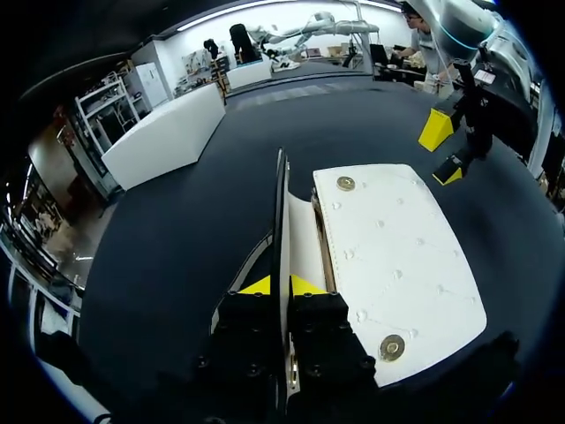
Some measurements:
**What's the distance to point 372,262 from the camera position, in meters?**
Approximately 0.13 meters.

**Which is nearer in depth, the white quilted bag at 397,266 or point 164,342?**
The white quilted bag at 397,266.

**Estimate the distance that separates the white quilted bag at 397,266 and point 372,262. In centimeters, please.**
Approximately 2 centimeters.

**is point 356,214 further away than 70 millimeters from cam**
Yes.

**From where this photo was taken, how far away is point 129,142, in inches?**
Approximately 13 inches.

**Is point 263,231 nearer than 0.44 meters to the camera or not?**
Yes.

